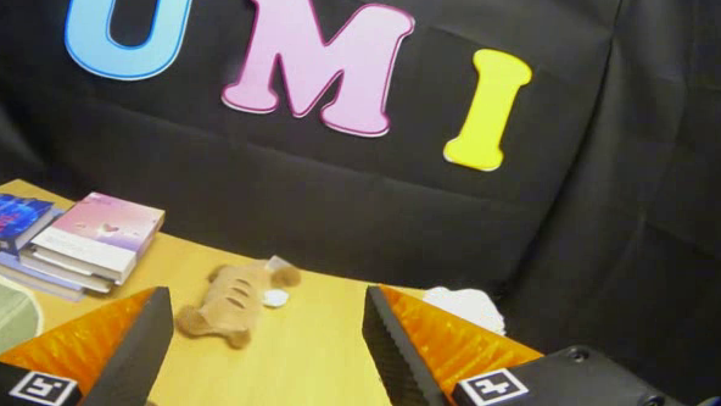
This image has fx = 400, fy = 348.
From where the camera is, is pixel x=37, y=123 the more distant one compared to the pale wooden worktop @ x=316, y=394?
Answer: Yes.
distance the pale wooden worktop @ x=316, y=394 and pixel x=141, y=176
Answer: 66.7 cm.
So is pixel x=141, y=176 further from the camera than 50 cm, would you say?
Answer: Yes.
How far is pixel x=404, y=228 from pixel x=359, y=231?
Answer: 10.9 cm.
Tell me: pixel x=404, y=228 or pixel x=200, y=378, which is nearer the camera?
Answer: Pixel x=200, y=378.
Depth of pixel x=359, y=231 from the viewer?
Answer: 94.2 cm.
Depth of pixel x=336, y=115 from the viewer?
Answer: 82.6 cm.
